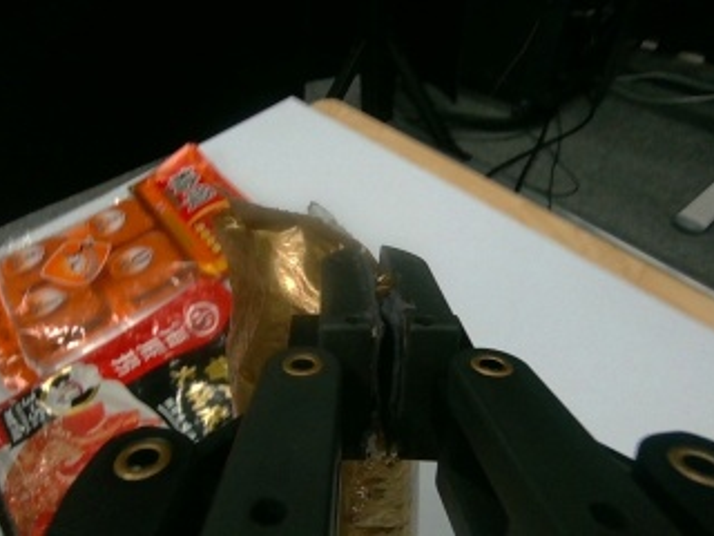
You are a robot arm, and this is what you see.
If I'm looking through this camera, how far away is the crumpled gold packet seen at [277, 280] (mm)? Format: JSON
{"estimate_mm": 107}
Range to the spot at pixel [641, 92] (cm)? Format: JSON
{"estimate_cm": 174.2}
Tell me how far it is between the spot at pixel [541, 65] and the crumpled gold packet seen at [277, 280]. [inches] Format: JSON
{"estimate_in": 62.8}
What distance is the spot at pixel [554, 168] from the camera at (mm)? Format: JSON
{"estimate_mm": 1504}
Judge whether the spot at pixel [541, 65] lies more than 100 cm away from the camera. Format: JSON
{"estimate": true}
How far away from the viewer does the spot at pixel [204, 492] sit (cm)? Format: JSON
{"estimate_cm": 5.9}
